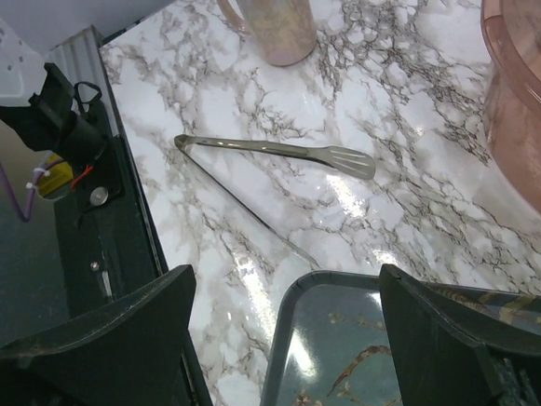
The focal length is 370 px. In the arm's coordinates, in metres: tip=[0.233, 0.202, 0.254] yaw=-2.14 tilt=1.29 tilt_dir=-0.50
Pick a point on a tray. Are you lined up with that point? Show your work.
Tray: at (331, 388)
Where the gripper would land if it went straight down: (351, 336)
Offset right in the image ≈ -0.021 m
Offset up in the image ≈ -0.047 m
Image right, in the arm's axes = (cos(yaw), sin(yaw)) = (cos(-2.14), sin(-2.14)) = (-0.539, -0.842)
Image up, in the arm's axes = (-sin(yaw), cos(yaw)) = (0.842, -0.539)
Move = offset right · image right + offset up · image up = -0.021 · (-0.539, -0.842) + (-0.047) · (0.842, -0.539) = (-0.028, 0.043) m
Goal = tip + move = (0.233, 0.202) + (-0.028, 0.043) = (0.205, 0.245) m
Distance to move = √((-0.028)² + 0.043²) = 0.051 m
Lined up (within 0.02 m)? 0.051 ≥ 0.02, so no
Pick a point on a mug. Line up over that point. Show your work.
Mug: at (282, 27)
Where the gripper would land if it went straight down: (351, 336)
Offset right in the image ≈ -0.055 m
Offset up in the image ≈ 0.366 m
Image right, in the arm's axes = (cos(yaw), sin(yaw)) = (cos(-2.14), sin(-2.14)) = (-0.539, -0.842)
Image up, in the arm's axes = (-sin(yaw), cos(yaw)) = (0.842, -0.539)
Move = offset right · image right + offset up · image up = -0.055 · (-0.539, -0.842) + 0.366 · (0.842, -0.539) = (0.338, -0.151) m
Goal = tip + move = (0.233, 0.202) + (0.338, -0.151) = (0.571, 0.051) m
Distance to move = √(0.338² + (-0.151)²) = 0.370 m
Lined up to begin with (within 0.02 m)? 0.370 ≥ 0.02, so no
